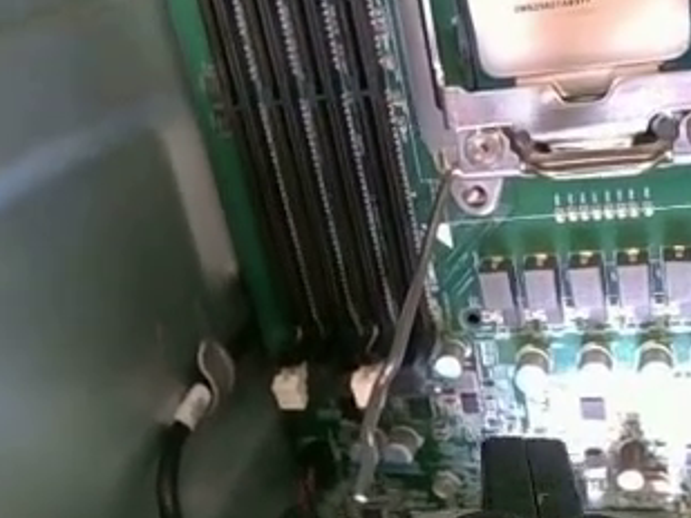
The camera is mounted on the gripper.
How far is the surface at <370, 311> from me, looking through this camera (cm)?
About 21.8 centimeters
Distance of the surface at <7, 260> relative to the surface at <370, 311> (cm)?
About 8.6 centimeters
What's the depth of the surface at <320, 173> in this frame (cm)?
About 20.8 centimeters
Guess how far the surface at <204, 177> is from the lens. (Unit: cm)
About 21.8 centimeters
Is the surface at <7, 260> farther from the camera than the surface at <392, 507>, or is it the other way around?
The surface at <392, 507>
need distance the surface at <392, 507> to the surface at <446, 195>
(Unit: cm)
About 10.2 centimeters
